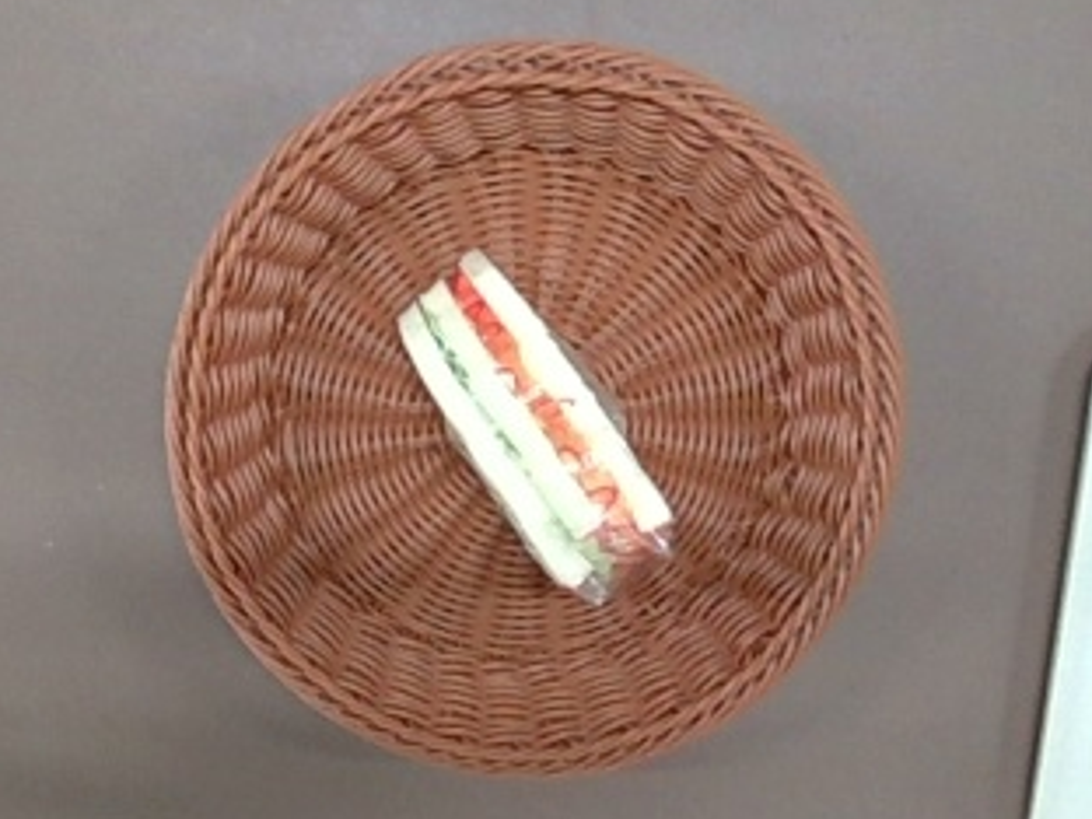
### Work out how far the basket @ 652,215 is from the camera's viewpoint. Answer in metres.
0.562 metres

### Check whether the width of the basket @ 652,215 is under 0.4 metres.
Yes

